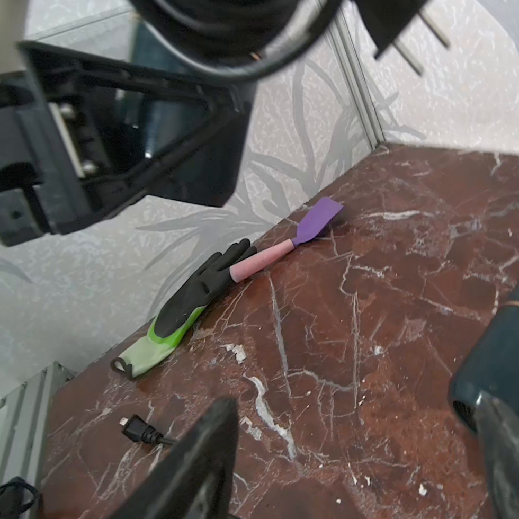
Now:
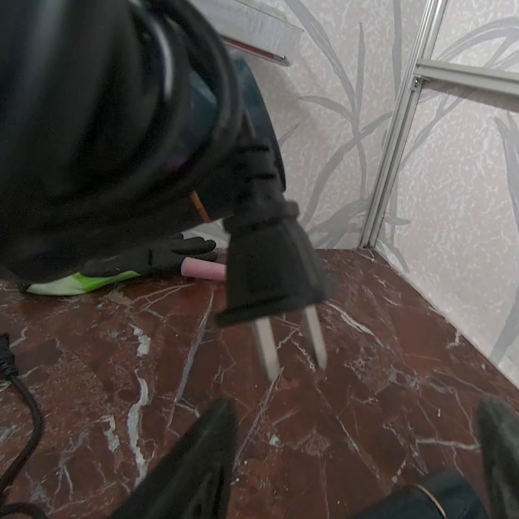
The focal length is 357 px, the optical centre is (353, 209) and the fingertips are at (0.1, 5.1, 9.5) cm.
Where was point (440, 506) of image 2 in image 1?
out of view
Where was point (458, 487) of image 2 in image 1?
out of view
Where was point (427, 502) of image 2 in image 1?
out of view
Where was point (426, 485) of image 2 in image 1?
[515, 297]
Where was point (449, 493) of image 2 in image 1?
out of view
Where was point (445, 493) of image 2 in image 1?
out of view
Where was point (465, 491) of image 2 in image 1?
out of view
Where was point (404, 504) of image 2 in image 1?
[502, 324]
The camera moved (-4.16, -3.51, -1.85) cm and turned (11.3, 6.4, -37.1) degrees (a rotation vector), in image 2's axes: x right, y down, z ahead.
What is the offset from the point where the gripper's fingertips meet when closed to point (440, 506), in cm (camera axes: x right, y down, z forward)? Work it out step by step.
In image 1: out of view, so can't triangulate
Estimated depth ~ 26.4 cm
Right of the camera ~ 6.5 cm
Down from the camera ~ 20.5 cm
Offset = (right, down, depth) - fingertips = (6.5, 20.5, 26.4) - (0.1, 5.1, 9.5) = (6.4, 15.4, 16.9) cm
Is that point where the fingertips would close? no
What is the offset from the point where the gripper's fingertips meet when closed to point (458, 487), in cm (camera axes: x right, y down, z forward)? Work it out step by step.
In image 1: out of view, so can't triangulate
Estimated depth ~ 28.2 cm
Right of the camera ~ 8.3 cm
Down from the camera ~ 20.5 cm
Offset = (right, down, depth) - fingertips = (8.3, 20.5, 28.2) - (0.1, 5.1, 9.5) = (8.2, 15.4, 18.7) cm
Is that point where the fingertips would close? no
